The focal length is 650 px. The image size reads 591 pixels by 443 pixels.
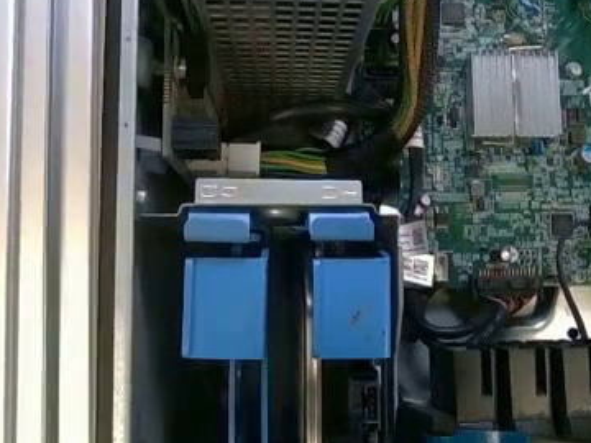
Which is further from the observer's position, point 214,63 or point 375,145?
point 375,145

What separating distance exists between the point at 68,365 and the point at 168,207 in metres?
0.173

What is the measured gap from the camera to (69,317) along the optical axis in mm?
324

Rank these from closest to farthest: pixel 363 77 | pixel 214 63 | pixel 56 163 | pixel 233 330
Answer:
pixel 233 330 < pixel 214 63 < pixel 363 77 < pixel 56 163

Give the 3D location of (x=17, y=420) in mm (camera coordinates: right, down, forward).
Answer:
(-135, 97, 319)

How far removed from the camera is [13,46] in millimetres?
332

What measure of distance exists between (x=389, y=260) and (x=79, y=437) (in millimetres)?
219

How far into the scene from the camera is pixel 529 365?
23.0 cm

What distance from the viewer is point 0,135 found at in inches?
12.92

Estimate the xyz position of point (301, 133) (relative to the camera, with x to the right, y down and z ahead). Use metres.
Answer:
(0.003, -0.041, 0.301)

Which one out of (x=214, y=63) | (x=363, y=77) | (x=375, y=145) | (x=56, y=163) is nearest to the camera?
(x=214, y=63)

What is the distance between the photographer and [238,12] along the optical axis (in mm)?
185

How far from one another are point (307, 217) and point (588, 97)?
0.211 meters

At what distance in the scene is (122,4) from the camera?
0.159m

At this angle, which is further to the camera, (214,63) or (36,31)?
(36,31)

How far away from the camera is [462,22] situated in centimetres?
31.3

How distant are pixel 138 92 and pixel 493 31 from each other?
213 millimetres

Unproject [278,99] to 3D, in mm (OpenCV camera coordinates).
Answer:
(-7, -52, 276)

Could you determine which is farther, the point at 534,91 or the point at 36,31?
the point at 36,31

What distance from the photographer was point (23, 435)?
319mm

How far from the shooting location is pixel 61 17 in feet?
1.096

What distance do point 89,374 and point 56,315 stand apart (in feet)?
0.109

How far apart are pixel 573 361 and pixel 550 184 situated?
0.353 feet
